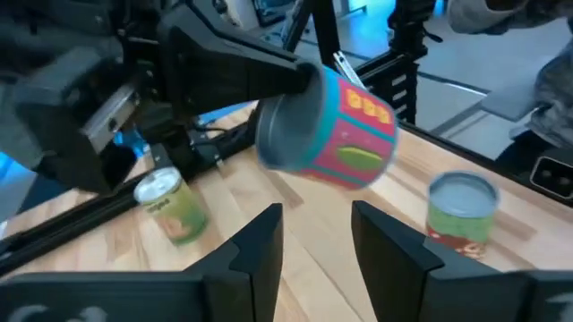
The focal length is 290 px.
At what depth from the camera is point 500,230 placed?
0.333m

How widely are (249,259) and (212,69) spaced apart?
0.416 feet

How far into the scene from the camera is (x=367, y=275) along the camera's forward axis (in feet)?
0.293

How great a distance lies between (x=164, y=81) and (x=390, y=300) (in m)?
0.144

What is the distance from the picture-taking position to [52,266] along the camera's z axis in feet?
1.570

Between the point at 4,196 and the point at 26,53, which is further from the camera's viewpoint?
the point at 4,196

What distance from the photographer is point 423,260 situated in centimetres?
6.3

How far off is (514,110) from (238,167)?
61.6 centimetres

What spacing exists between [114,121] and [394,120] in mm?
143

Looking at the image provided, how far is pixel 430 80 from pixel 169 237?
2332 mm

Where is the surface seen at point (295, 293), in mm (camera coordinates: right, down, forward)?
(7, 152, 338)

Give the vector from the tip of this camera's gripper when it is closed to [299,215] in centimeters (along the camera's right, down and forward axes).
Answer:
(0.5, 5.7, 32.1)

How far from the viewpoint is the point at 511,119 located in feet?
2.084

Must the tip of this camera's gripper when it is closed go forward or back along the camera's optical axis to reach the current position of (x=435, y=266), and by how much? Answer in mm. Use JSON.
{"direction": "back", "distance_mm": 50}

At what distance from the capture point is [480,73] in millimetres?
2107

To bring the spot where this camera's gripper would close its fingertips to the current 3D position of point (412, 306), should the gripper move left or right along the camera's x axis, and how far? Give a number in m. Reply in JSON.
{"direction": "right", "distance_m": 0.017}

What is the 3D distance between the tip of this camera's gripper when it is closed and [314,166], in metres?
0.042

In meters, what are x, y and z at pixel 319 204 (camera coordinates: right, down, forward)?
(0.045, 0.061, 0.438)

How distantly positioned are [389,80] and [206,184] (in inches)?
19.81

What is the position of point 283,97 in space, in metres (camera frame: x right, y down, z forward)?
(-0.004, -0.041, 0.181)

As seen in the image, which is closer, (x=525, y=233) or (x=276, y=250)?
(x=276, y=250)

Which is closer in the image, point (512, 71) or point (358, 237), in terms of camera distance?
point (358, 237)

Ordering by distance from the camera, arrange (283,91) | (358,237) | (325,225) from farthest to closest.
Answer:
(325,225), (283,91), (358,237)

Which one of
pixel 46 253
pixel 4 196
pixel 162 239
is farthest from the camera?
pixel 4 196

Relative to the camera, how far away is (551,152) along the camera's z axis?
0.336 meters

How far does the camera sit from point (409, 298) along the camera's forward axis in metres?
0.065

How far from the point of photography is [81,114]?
10.5cm
